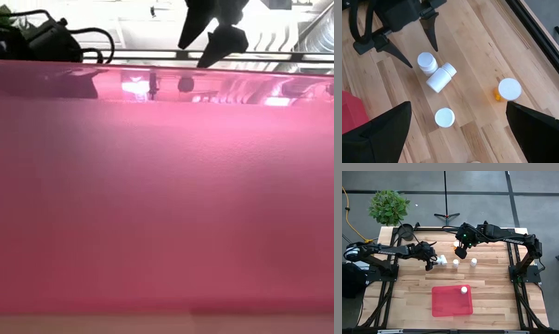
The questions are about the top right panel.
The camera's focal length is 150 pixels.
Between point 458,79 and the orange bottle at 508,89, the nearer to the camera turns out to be the orange bottle at 508,89.
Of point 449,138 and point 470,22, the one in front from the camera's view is point 449,138.
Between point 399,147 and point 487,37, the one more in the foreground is point 399,147.
